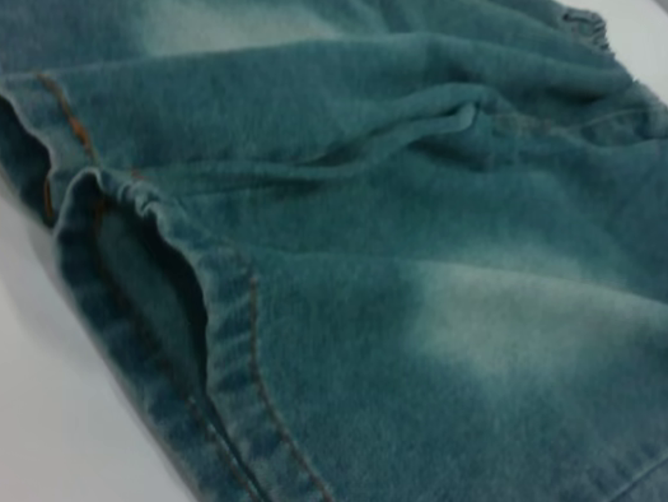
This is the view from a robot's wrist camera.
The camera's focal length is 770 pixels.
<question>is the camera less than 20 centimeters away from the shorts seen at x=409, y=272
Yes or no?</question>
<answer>no</answer>
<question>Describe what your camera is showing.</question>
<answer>A slightly blurry close-up shows a blue denim garment, apparently shorts, with faded patches and orange-brown stitching, lying on a white surface.</answer>
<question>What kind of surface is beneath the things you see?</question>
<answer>A plain white surface</answer>
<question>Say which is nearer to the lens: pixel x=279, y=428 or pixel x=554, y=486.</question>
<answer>pixel x=279, y=428</answer>
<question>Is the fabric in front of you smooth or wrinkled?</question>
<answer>It is wrinkled, with several creases and folds running across it.</answer>
